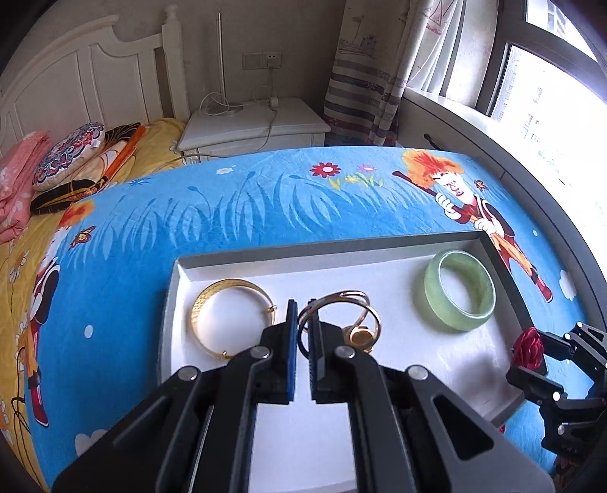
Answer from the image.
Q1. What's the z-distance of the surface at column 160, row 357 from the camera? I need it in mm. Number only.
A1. 107

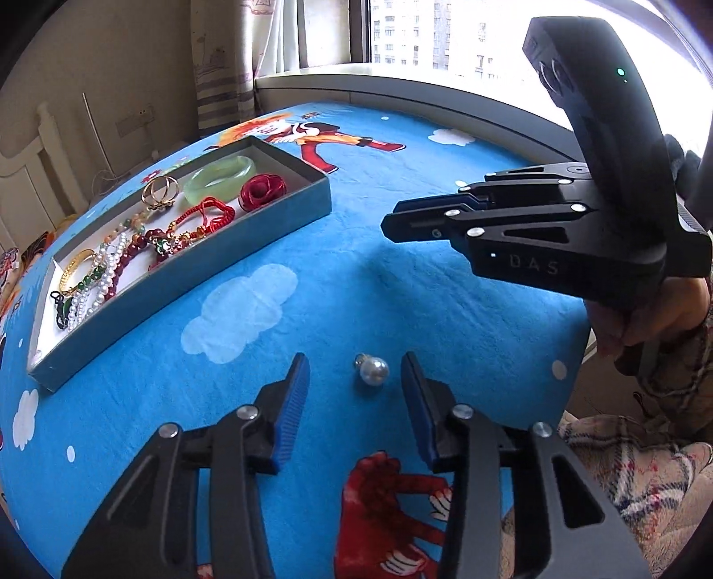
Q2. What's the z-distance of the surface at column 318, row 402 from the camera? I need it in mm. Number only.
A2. 121

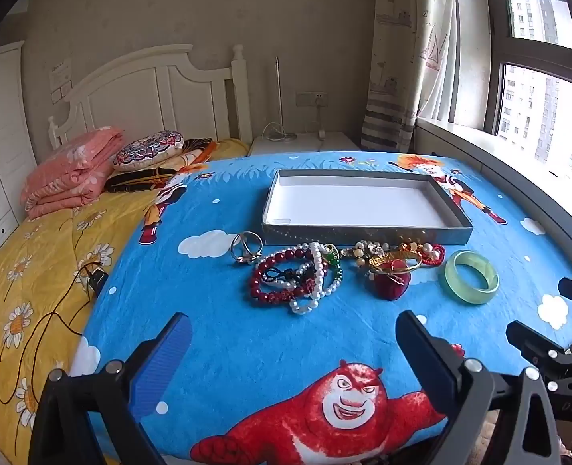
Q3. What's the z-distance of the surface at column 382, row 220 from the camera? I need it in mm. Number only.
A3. 340

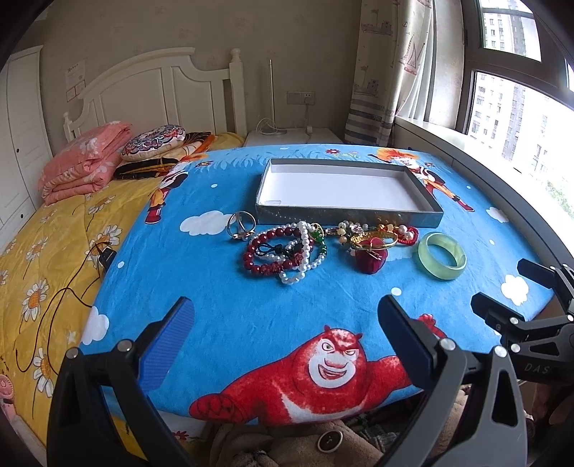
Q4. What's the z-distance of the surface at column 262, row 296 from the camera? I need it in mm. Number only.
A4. 225

